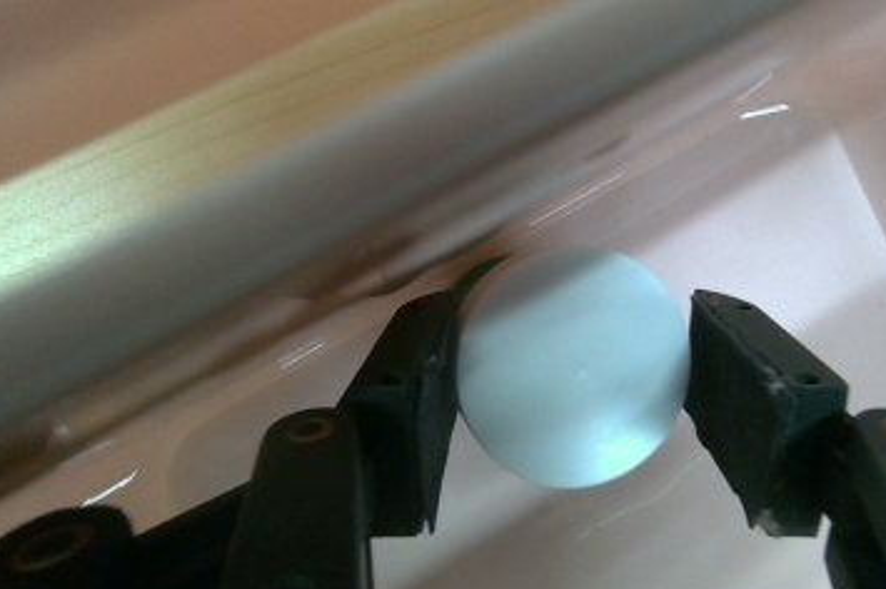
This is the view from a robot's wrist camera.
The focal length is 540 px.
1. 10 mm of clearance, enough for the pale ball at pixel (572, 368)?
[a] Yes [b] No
b
